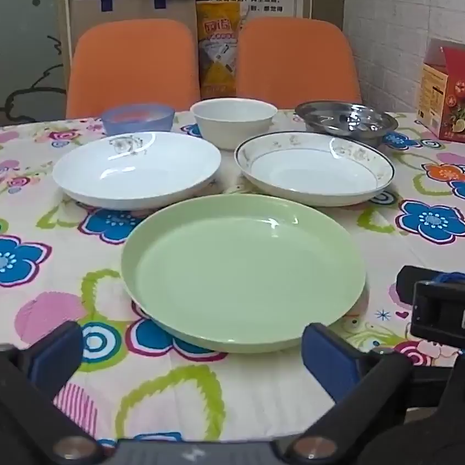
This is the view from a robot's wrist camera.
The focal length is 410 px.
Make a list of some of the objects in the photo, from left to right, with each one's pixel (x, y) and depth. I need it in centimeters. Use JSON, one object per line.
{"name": "orange chair", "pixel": [114, 64], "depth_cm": 101.7}
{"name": "blue translucent bowl", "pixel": [134, 118], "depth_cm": 56.3}
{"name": "white oval plate", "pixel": [142, 170], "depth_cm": 47.0}
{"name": "yellow snack bag", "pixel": [219, 23], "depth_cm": 132.7}
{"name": "white bowl", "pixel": [225, 109], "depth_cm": 56.4}
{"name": "light green plate", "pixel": [230, 273], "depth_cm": 30.8}
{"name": "orange chair", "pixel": [284, 62], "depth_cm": 105.4}
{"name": "white plate with rim", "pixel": [308, 168], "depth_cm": 47.1}
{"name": "stainless steel bowl", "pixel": [359, 122], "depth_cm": 54.1}

